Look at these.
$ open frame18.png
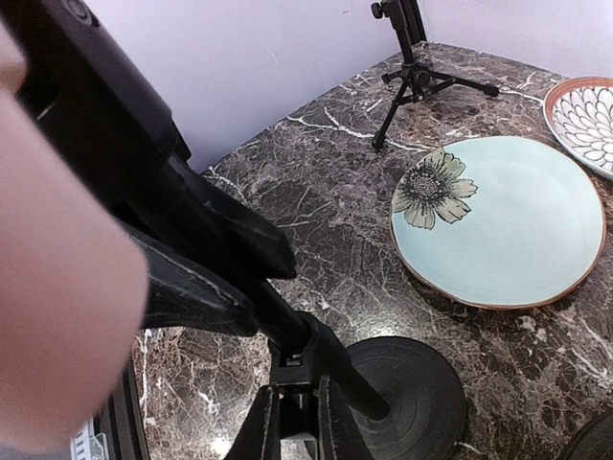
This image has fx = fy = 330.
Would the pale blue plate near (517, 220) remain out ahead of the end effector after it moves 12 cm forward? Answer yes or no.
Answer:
yes
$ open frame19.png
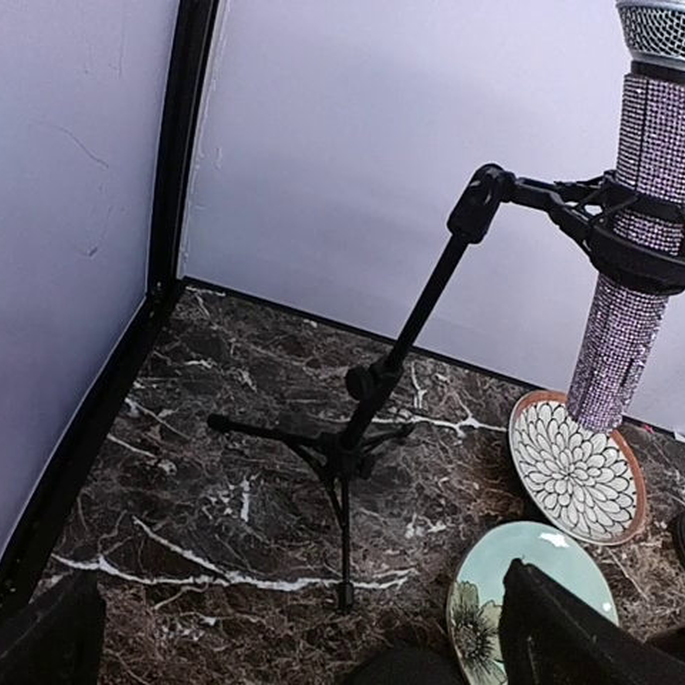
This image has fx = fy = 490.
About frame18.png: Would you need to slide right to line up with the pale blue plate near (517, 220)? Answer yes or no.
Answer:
yes
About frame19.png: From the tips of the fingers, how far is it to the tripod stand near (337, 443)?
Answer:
28.5 cm
